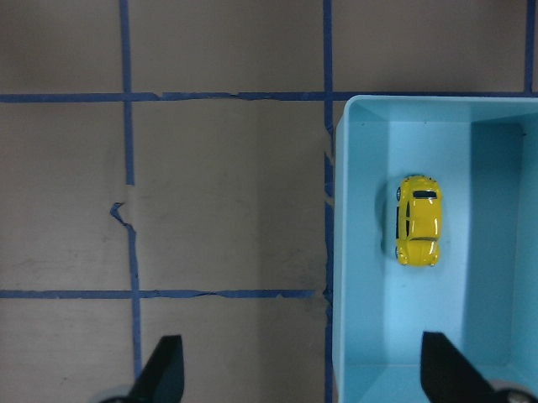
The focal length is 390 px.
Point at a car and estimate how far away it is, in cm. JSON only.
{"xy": [419, 196], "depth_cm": 43.2}
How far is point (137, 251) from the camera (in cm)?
47.3
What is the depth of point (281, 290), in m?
0.475
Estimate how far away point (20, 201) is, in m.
0.469
